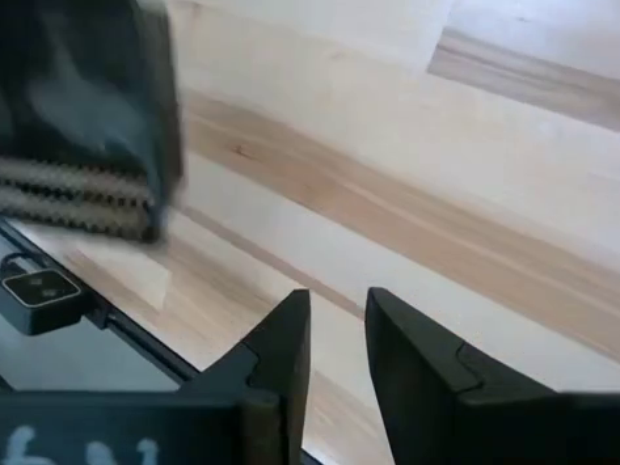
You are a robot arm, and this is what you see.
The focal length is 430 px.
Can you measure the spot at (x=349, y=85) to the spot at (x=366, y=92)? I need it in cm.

1.1 cm

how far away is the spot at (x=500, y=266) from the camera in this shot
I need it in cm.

21.1 cm

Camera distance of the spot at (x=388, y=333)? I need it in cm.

9.0 cm

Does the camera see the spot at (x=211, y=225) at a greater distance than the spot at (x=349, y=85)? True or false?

true

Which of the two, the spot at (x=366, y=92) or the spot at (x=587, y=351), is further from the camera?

the spot at (x=366, y=92)

